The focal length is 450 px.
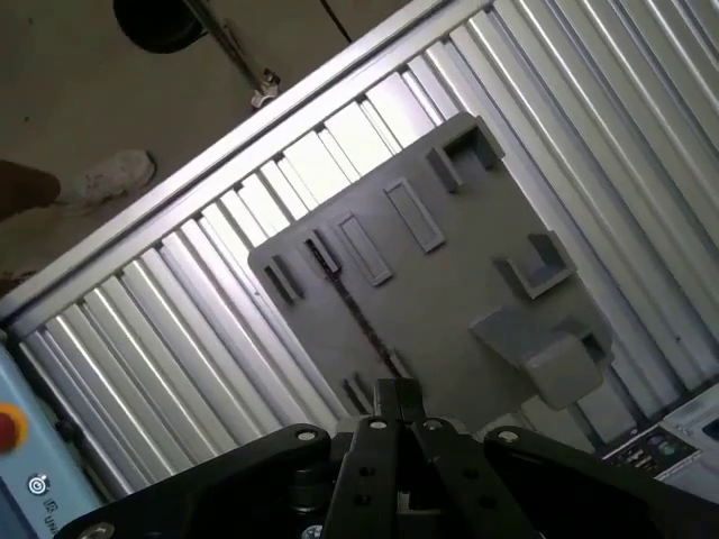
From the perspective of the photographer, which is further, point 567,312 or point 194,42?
point 194,42

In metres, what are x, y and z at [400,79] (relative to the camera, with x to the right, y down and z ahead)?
(0.031, -0.150, 0.341)

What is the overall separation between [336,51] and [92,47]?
2.060 ft

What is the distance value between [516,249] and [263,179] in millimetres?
204

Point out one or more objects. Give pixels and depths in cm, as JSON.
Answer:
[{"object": "gray slotted tray", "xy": [449, 292], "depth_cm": 34.1}]

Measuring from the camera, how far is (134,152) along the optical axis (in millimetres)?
1106

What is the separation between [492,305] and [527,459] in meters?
0.246

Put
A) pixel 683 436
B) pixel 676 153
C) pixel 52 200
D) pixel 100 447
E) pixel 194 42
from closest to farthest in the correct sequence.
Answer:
pixel 683 436, pixel 676 153, pixel 100 447, pixel 52 200, pixel 194 42

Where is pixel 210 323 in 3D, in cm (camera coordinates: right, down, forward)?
(-12.0, 4.0, 35.7)

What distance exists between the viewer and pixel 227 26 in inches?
44.15

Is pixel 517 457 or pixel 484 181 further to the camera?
pixel 484 181

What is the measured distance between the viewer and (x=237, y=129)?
0.345 metres

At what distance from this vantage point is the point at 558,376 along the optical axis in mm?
207

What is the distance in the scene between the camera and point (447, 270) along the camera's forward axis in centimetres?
34.0

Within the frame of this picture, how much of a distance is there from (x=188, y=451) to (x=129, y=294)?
13.7cm

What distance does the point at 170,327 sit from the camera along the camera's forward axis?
1.170 feet

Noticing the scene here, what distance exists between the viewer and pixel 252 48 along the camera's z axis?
1122mm

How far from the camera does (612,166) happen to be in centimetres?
34.0
